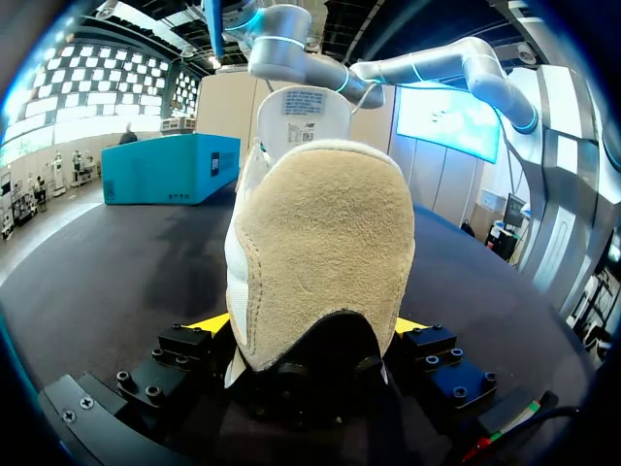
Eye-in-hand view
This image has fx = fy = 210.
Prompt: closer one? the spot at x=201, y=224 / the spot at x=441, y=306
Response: The spot at x=441, y=306

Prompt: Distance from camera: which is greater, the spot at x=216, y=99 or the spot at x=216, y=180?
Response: The spot at x=216, y=99

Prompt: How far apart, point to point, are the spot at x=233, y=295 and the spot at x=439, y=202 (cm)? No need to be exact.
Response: 277cm

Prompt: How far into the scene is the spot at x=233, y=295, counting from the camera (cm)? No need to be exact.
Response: 7cm

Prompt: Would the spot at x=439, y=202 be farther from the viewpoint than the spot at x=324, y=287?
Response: Yep

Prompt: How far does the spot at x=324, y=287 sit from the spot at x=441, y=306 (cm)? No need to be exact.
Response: 18cm

